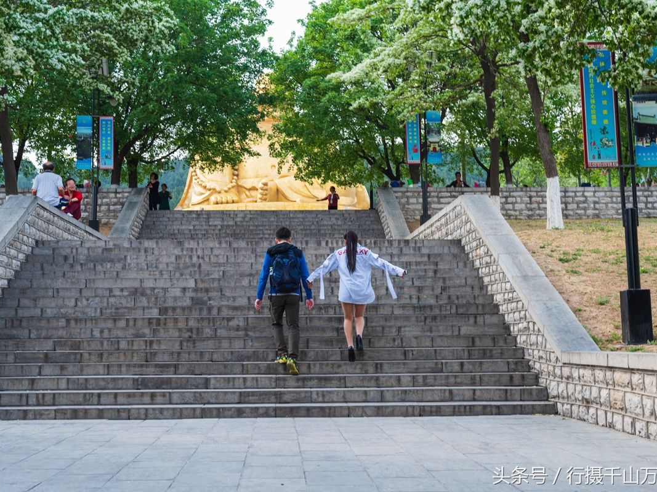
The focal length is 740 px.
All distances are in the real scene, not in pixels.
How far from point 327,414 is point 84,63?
1401 cm

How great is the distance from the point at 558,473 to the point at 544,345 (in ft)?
13.0

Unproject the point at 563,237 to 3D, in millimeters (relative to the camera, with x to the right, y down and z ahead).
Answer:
(4755, -168, 15103)

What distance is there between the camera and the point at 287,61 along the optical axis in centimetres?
2914

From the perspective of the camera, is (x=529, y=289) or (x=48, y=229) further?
(x=48, y=229)

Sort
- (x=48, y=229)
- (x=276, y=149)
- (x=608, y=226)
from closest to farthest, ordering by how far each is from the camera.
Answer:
(x=48, y=229) → (x=608, y=226) → (x=276, y=149)

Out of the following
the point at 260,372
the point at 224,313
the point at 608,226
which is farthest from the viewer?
the point at 608,226

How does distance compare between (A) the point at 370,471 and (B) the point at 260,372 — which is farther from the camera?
(B) the point at 260,372

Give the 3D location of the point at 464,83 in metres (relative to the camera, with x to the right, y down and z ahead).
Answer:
(4.31, -5.16, 23.58)

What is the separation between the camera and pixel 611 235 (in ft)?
50.0

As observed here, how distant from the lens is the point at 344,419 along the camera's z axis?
7995 mm

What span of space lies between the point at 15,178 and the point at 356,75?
10552 mm

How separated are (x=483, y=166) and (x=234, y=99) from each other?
16956 mm

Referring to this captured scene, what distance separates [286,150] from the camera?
29.5 m

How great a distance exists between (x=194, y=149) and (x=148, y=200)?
417cm

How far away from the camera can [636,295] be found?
8.82 m

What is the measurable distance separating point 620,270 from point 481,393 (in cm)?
461

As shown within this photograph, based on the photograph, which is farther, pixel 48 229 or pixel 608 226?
pixel 608 226

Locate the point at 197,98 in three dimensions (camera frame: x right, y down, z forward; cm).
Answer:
(-442, -499, 2498)

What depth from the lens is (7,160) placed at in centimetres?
2110

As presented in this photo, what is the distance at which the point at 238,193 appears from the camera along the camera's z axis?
101ft

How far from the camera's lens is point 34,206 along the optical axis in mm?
13516

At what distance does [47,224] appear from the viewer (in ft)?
46.4
